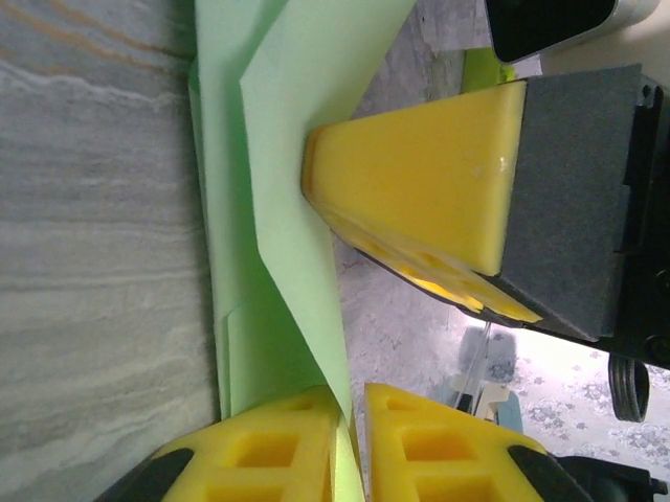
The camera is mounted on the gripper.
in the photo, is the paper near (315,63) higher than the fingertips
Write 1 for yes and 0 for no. 1.
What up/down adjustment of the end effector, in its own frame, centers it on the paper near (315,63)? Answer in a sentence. The TCP, moving up or down in the gripper's frame to center on the paper near (315,63), needs to go 2.8in up.
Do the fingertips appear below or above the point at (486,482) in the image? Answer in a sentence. In the image, the fingertips are above the point at (486,482).
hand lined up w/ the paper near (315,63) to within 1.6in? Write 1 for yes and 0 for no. 0
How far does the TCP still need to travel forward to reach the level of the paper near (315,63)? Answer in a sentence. Along the tool axis, the paper near (315,63) sits beyond the tool tip by 0.7in.
